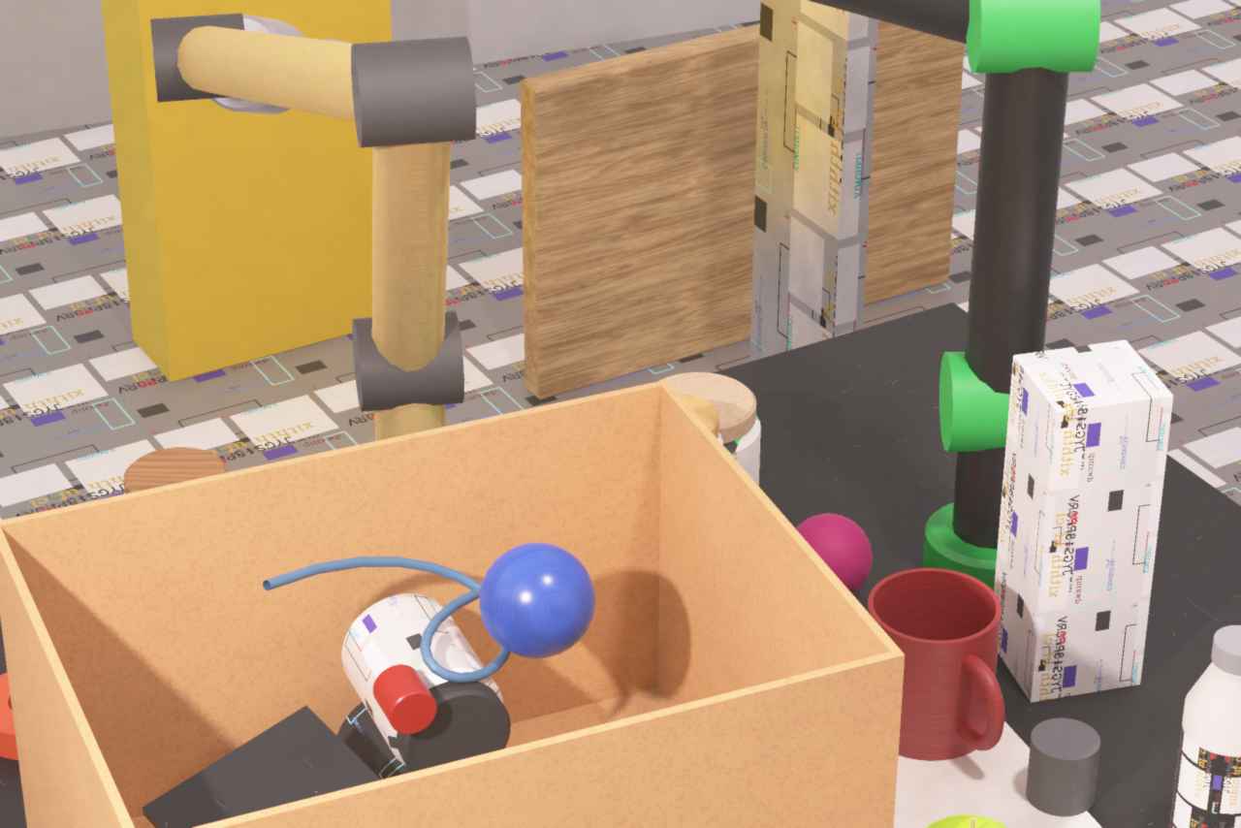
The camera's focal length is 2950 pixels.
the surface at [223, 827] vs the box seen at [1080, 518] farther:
The box seen at [1080, 518]
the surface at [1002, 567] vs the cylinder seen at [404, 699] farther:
The surface at [1002, 567]
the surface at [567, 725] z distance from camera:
5.9 feet
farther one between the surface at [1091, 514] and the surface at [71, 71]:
The surface at [71, 71]
